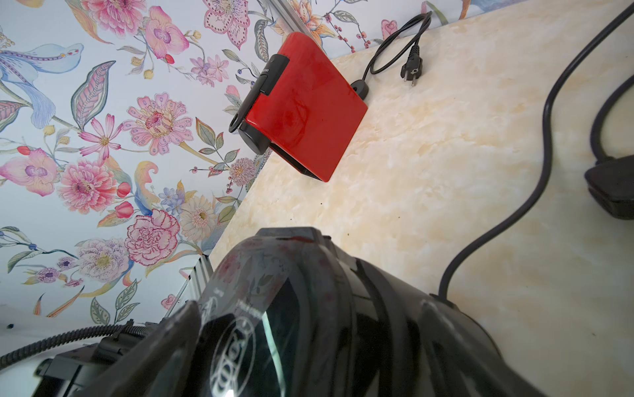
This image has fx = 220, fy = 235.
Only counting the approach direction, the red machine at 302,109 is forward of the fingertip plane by 361 millimetres.
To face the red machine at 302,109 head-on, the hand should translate 16 millimetres to the left and 30 millimetres up.
